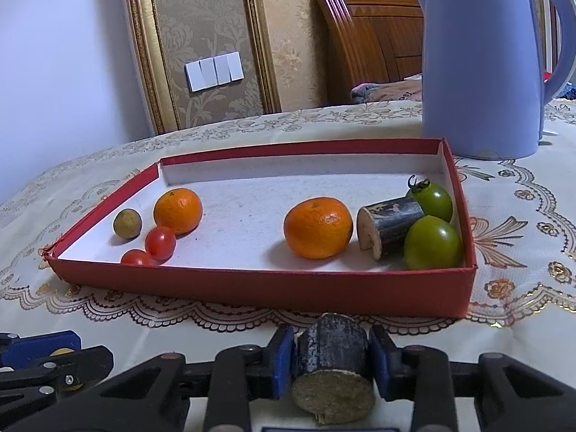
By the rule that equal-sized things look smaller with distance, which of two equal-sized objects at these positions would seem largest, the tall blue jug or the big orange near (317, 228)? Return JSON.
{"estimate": "the big orange"}

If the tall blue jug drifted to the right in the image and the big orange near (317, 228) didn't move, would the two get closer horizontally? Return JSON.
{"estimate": "no"}

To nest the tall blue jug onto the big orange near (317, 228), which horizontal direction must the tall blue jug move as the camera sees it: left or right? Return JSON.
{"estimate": "left"}

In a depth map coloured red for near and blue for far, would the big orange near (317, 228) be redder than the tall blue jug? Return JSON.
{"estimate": "yes"}

